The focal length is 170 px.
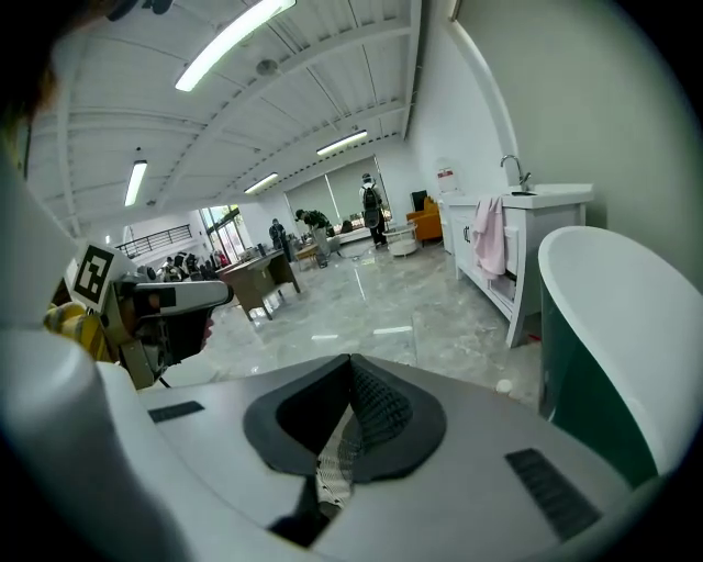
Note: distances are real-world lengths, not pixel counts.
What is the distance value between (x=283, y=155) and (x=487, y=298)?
4815 millimetres

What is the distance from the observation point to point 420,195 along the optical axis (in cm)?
400.8

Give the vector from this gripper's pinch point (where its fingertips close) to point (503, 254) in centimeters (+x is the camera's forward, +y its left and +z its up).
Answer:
(54.2, -75.4, 16.3)

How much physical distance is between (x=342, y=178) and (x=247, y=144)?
9.954 feet

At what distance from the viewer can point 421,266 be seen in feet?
7.022

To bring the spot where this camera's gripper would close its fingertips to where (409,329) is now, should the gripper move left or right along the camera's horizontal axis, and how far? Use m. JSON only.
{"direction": "right", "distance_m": 0.431}

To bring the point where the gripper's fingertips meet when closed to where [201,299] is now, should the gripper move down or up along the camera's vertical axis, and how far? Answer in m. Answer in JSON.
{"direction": "up", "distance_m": 0.030}

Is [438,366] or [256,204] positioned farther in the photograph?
[256,204]

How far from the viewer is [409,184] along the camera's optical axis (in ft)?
14.523

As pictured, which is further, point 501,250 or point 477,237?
point 477,237

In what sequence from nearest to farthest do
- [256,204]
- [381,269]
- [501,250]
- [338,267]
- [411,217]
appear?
[501,250] < [381,269] < [338,267] < [411,217] < [256,204]

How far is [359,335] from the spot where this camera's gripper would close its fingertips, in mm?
1247

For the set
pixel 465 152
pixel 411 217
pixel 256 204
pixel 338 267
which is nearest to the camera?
pixel 465 152

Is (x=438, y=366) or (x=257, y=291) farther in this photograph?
(x=257, y=291)

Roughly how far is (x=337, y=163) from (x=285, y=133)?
92.77 inches

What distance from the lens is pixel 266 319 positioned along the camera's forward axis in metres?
2.060

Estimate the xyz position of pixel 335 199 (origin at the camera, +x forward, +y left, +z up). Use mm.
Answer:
(5139, 512, 2523)

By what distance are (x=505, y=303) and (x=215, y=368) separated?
2.454 meters

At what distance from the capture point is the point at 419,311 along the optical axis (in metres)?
1.313

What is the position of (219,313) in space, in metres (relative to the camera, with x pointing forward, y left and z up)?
(3.015, 2.852, -0.797)

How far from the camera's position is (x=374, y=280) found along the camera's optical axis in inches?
86.20

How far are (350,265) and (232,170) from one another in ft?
12.054

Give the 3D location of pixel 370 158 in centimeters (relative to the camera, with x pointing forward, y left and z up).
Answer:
(446.1, -59.2, 360.3)

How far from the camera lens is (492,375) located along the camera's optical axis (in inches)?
24.01

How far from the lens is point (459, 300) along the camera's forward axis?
1.245 m

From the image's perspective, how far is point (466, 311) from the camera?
1106 mm

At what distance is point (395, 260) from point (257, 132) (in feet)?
11.057
